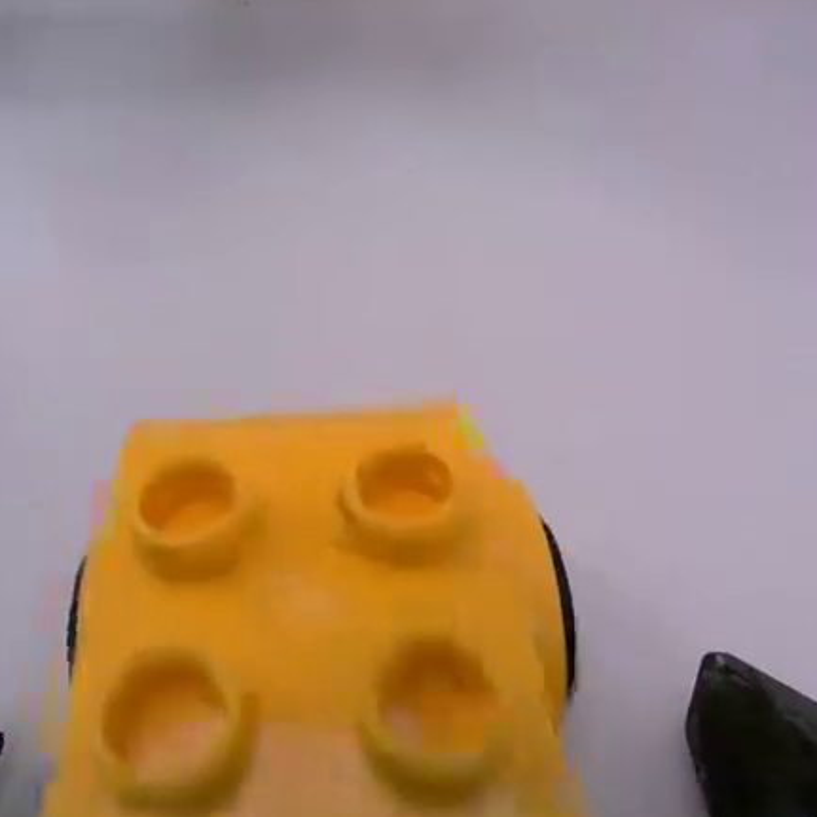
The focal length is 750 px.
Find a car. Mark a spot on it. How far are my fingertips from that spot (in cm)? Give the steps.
Where the fingertips would meet: at (339, 700), depth ≈ 9.5 cm
Car: at (304, 611), depth ≈ 7.2 cm
Forward = object depth − fingertip depth = 7.2 − 9.5 = -2.3 cm
Right of the fingertips ≈ -0.4 cm
Down from the fingertips ≈ -1.7 cm
Straight-line distance = √(forward² + right² + down²) = √((-2.3)² + (-0.4)² + (-1.7)²) = 2.9 cm
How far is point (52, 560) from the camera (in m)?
0.127
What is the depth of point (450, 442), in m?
0.084
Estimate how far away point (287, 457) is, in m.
0.084
